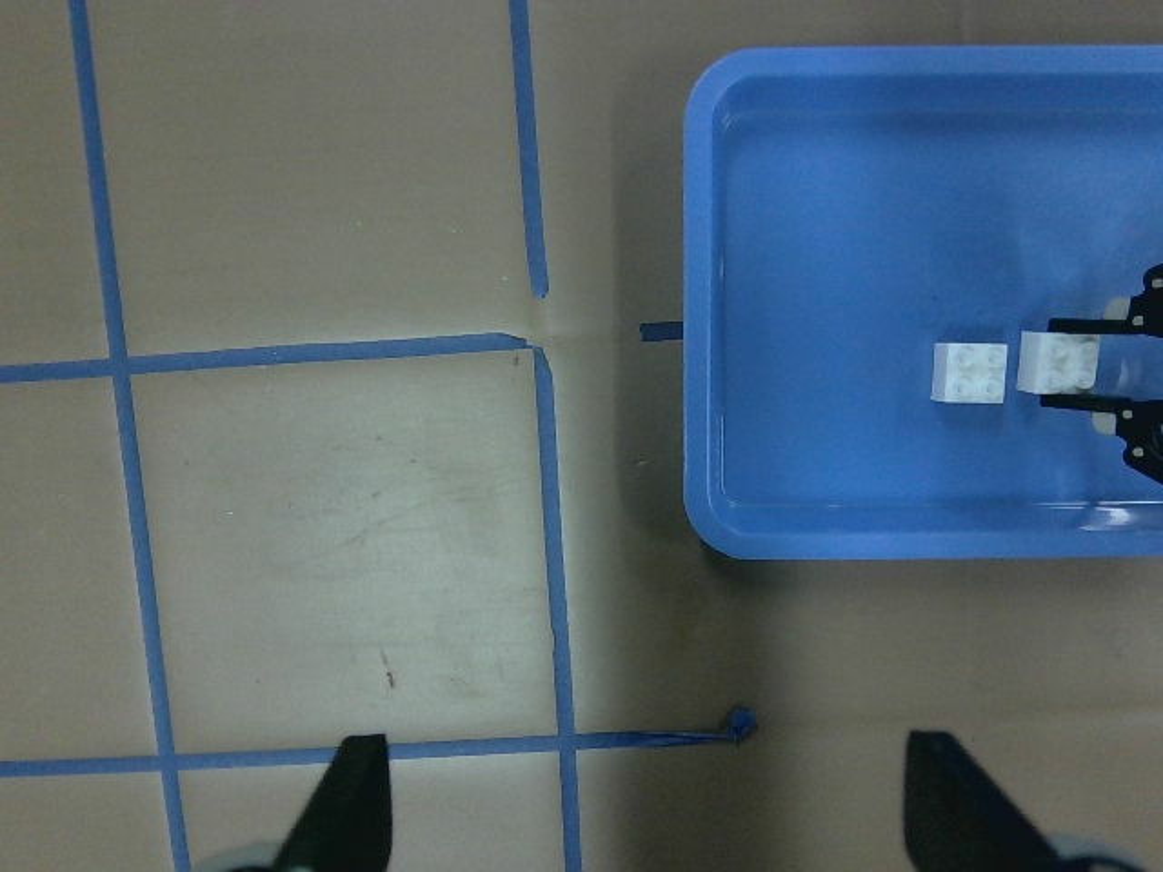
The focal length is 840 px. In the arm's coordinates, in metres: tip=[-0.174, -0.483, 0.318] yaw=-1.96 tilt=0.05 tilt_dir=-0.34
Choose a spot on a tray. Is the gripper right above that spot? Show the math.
Tray: at (820, 273)
Where the gripper would land: (614, 506)
Offset right in the image: about 0.116 m
Offset up in the image: about 0.128 m
Image right, in the arm's axes = (cos(yaw), sin(yaw)) = (cos(-1.96), sin(-1.96)) = (-0.379, -0.925)
Image up, in the arm's axes = (-sin(yaw), cos(yaw)) = (0.925, -0.379)
Move = offset right * image right + offset up * image up = 0.116 * (-0.379, -0.925) + 0.128 * (0.925, -0.379) = (0.074, -0.156) m
New position = tip + move = (-0.174, -0.483) + (0.074, -0.156) = (-0.100, -0.639) m
Distance to move = sqrt(0.074^2 + (-0.156)^2) = 0.173 m
Lined up (within 0.02 m)? 0.173 >= 0.02, so no
